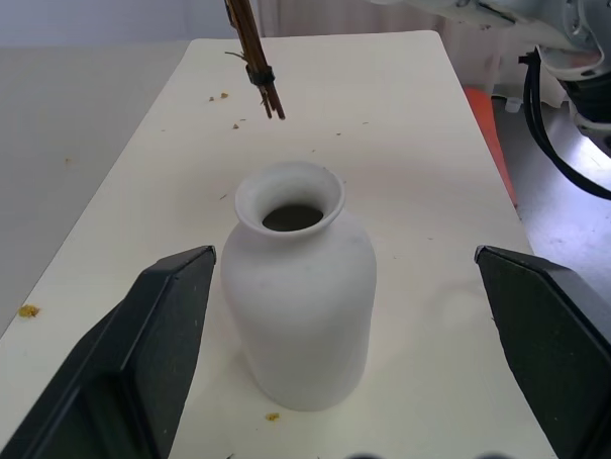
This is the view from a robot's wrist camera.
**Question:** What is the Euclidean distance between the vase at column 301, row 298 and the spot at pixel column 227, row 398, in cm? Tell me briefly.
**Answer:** 11 cm or so.

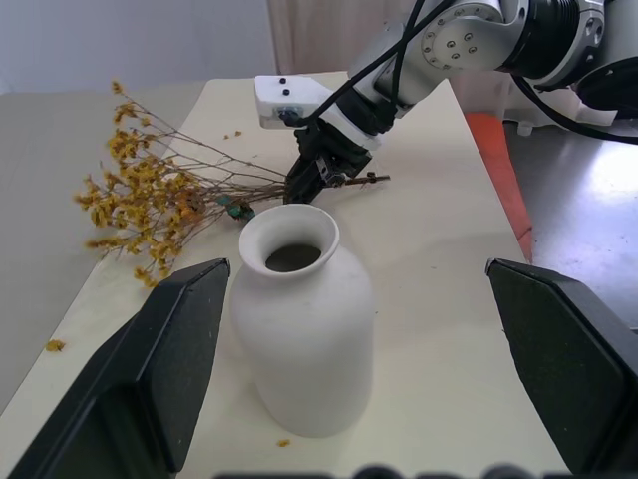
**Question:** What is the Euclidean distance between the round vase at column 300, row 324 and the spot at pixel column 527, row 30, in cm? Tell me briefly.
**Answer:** 24 cm or so.

